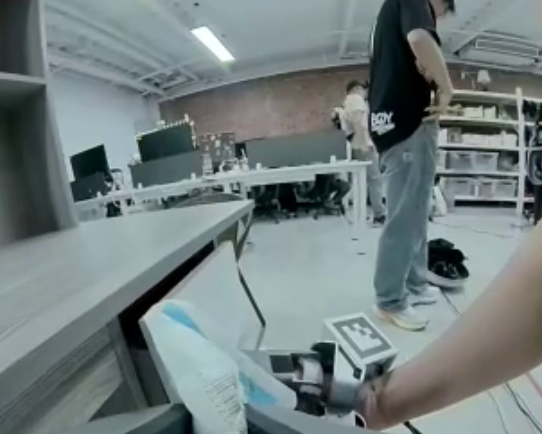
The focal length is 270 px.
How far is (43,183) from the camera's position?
41.5 cm

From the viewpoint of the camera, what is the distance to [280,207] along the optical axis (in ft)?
14.327

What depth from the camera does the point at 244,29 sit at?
367.2 cm

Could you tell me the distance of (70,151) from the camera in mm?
3161

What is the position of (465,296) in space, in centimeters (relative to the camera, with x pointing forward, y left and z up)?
(140.2, -114.9, -40.9)

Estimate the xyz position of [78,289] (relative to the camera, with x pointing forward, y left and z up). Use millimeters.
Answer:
(144, 126, -44)

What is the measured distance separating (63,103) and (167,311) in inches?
172.88

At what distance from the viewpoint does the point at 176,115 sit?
496.7cm

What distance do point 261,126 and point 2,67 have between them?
185.48 inches

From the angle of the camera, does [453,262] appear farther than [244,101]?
No

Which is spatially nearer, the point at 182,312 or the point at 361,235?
the point at 182,312

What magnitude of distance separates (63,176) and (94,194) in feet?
9.098

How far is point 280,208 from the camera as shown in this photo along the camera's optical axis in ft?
14.352

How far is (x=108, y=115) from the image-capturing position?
3927 millimetres

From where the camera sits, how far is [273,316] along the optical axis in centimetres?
145.1

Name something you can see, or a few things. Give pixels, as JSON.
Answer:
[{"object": "crumpled white-and-blue paper wrapper", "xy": [200, 382]}]

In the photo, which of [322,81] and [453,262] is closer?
[453,262]

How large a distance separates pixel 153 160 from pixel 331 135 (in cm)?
163.3
